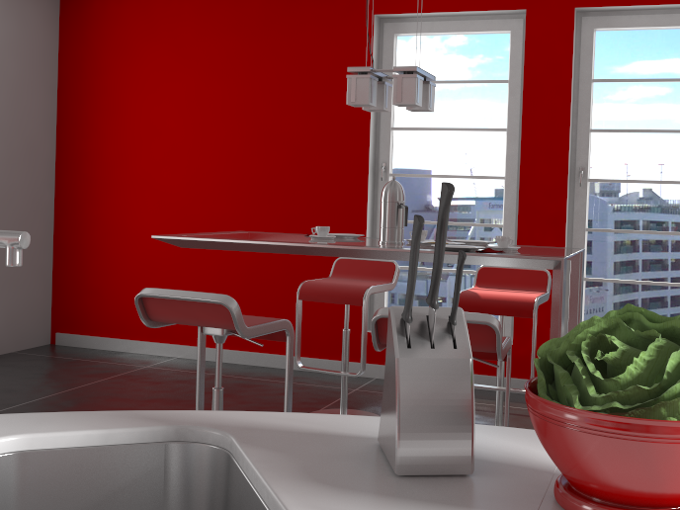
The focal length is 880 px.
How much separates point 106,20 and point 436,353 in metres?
6.04

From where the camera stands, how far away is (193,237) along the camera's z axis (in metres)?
3.64

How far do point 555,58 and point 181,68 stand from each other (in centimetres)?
264

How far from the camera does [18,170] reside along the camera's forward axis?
6.31 metres

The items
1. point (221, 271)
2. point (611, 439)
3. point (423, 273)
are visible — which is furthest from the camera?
point (221, 271)

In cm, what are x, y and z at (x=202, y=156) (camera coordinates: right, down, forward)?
(-98, -70, 623)

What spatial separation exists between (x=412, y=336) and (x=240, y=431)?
0.29m

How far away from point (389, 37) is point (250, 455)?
506cm

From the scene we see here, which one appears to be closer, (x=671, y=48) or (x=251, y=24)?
(x=671, y=48)

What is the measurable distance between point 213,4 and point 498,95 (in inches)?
83.4

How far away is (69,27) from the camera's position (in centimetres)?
658

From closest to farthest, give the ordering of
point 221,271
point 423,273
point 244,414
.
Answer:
point 244,414
point 423,273
point 221,271

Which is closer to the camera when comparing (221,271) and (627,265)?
(627,265)

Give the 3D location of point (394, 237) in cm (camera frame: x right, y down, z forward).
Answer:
(23, -7, 367)

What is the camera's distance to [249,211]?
20.1 feet

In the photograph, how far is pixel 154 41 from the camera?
249 inches

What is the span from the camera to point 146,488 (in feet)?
3.81

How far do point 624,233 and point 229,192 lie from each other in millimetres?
2672

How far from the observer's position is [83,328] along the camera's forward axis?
665 cm

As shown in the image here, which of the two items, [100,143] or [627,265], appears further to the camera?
[100,143]

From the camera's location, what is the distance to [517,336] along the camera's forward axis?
5494 millimetres

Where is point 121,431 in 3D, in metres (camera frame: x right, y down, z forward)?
(-0.28, 0.23, 1.15)

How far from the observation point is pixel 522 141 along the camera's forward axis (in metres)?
5.42
